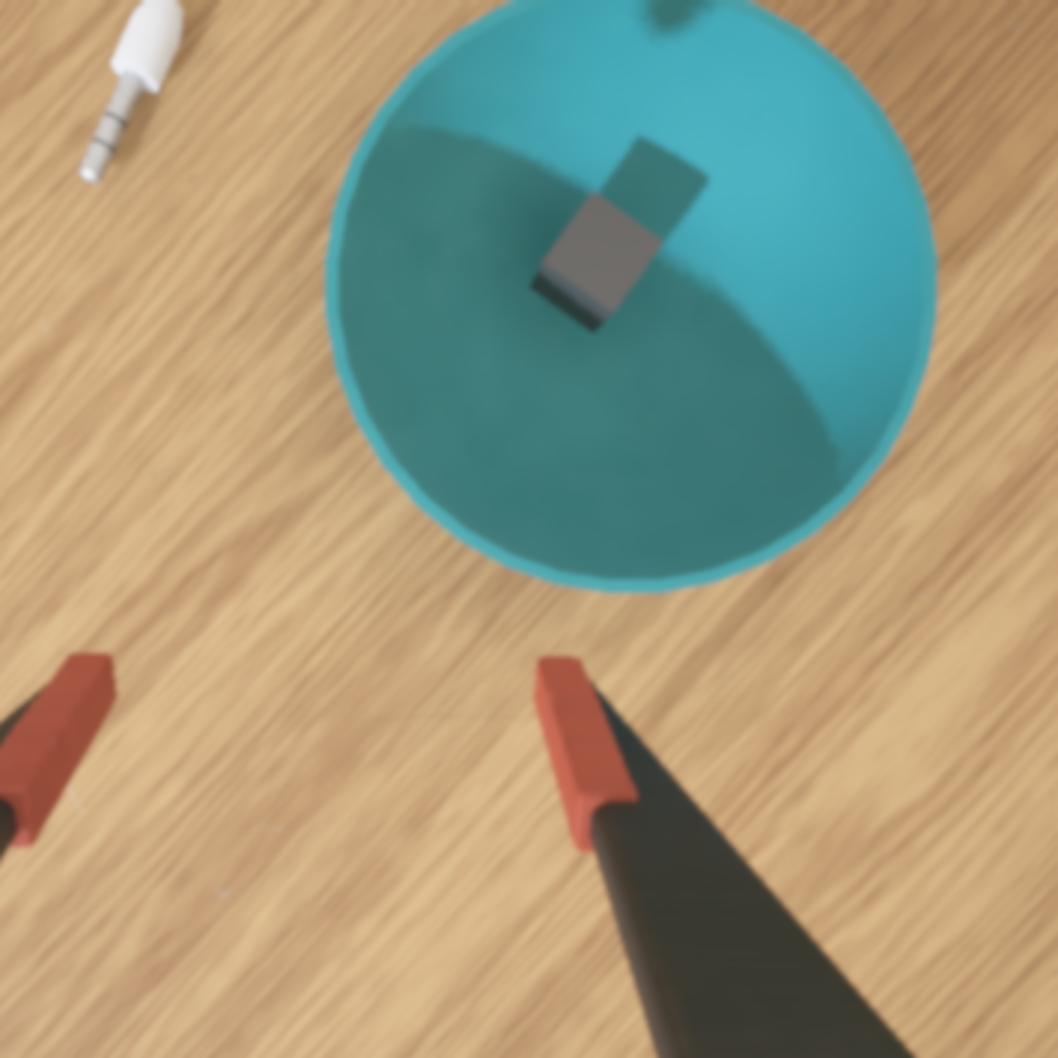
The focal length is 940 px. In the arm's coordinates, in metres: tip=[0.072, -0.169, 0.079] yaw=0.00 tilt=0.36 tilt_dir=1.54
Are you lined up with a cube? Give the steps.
Cube: at (594, 263)
Where the gripper would land: (351, 628)
Error right in the picture ≈ 0.060 m
Error up in the picture ≈ 0.092 m
Picture right, in the arm's axes = (cos(yaw), sin(yaw)) = (cos(0.00), sin(0.00)) = (1.000, 0.000)
Picture up, in the arm's axes = (-sin(yaw), cos(yaw)) = (0.000, 1.000)
Move = error right × picture right + error up × picture up = 0.060 × (1.000, 0.000) + 0.092 × (0.000, 1.000) = (0.060, 0.092) m
Goal = tip + move = (0.072, -0.169) + (0.060, 0.092) = (0.132, -0.077) m
Distance to move = √(0.060² + 0.092²) = 0.110 m
Lined up (within 0.02 m)? 0.110 ≥ 0.02, so no
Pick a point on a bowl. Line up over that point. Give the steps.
Bowl: at (704, 344)
Where the gripper would land: (351, 628)
Error right in the picture ≈ 0.095 m
Error up in the picture ≈ 0.078 m
Picture right, in the arm's axes = (cos(yaw), sin(yaw)) = (cos(0.00), sin(0.00)) = (1.000, 0.000)
Picture up, in the arm's axes = (-sin(yaw), cos(yaw)) = (0.000, 1.000)
Move = error right × picture right + error up × picture up = 0.095 × (1.000, 0.000) + 0.078 × (0.000, 1.000) = (0.095, 0.078) m
Goal = tip + move = (0.072, -0.169) + (0.095, 0.078) = (0.167, -0.091) m
Distance to move = √(0.095² + 0.078²) = 0.123 m
Lined up before the move (within 0.02 m)? 0.123 ≥ 0.02, so no
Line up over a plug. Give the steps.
Plug: at (138, 75)
Where the gripper would land: (351, 628)
Error right in the picture ≈ -0.057 m
Error up in the picture ≈ 0.146 m
Picture right, in the arm's axes = (cos(yaw), sin(yaw)) = (cos(0.00), sin(0.00)) = (1.000, 0.000)
Picture up, in the arm's axes = (-sin(yaw), cos(yaw)) = (0.000, 1.000)
Move = error right × picture right + error up × picture up = -0.057 × (1.000, 0.000) + 0.146 × (0.000, 1.000) = (-0.057, 0.146) m
Goal = tip + move = (0.072, -0.169) + (-0.057, 0.146) = (0.015, -0.023) m
Distance to move = √((-0.057)² + 0.146²) = 0.157 m
Lined up before the move (within 0.02 m)? 0.157 ≥ 0.02, so no
